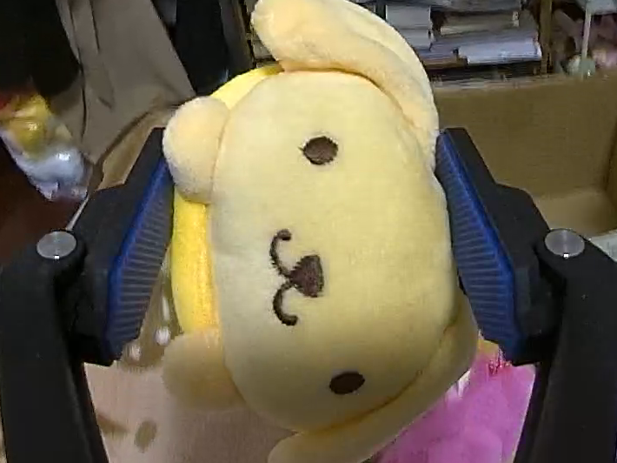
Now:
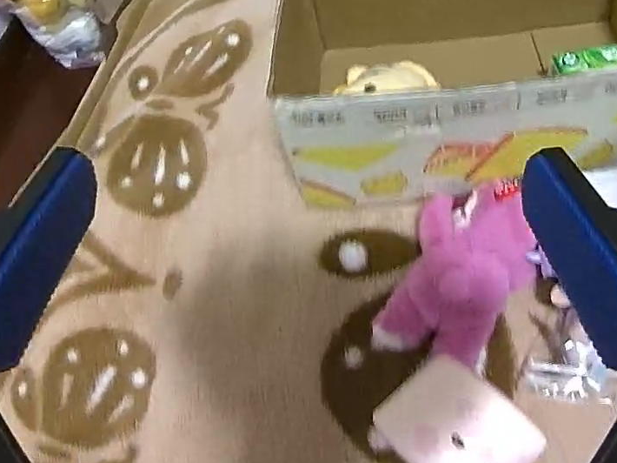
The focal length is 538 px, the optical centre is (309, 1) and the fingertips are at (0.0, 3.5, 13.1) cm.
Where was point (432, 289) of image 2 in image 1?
[422, 459]
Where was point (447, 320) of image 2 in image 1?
out of view
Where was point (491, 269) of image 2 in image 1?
[484, 440]
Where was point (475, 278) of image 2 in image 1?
[467, 449]
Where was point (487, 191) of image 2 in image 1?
[482, 366]
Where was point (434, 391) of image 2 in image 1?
out of view
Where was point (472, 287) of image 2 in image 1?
[463, 458]
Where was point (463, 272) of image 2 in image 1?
[455, 444]
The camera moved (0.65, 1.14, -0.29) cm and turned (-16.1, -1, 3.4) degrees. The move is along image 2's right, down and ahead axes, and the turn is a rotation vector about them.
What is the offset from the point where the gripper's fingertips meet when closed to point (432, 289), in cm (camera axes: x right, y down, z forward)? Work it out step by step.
Match in image 1: (422, 459)
Lens distortion: too large to triangulate
Depth ≈ 23.7 cm
Right of the camera ≈ 6.1 cm
Down from the camera ≈ 14.4 cm
Offset = (right, down, depth) − fingertips = (6.1, 14.4, 23.7) − (0.0, 3.5, 13.1) = (6.1, 10.9, 10.6) cm
Would closing now pinch that exact spot? no
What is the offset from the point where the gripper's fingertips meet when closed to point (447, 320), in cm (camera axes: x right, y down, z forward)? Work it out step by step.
Match in image 1: out of view, so can't triangulate
Depth ≈ 23.2 cm
Right of the camera ≈ 7.0 cm
Down from the camera ≈ 16.2 cm
Offset = (right, down, depth) − fingertips = (7.0, 16.2, 23.2) − (0.0, 3.5, 13.1) = (7.0, 12.7, 10.1) cm
Would closing now pinch that exact spot? no
